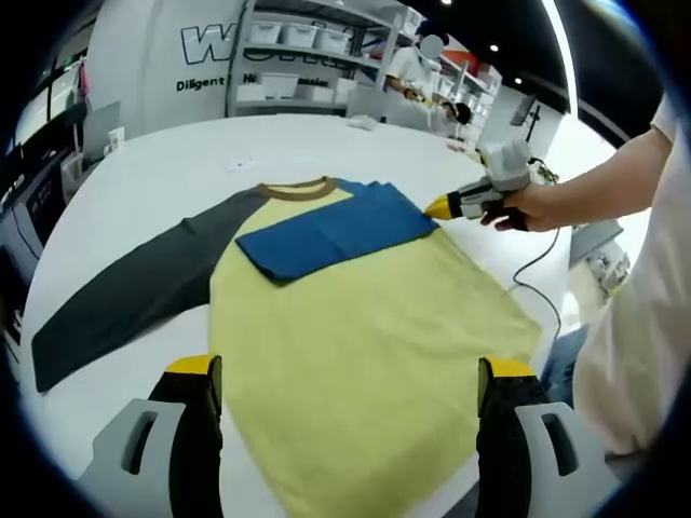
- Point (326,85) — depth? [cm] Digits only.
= 222
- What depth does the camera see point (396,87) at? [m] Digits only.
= 1.18
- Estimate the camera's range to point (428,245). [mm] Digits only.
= 328
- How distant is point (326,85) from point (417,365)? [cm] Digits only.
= 303
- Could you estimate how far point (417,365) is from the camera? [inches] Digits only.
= 7
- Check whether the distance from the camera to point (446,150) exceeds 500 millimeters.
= yes
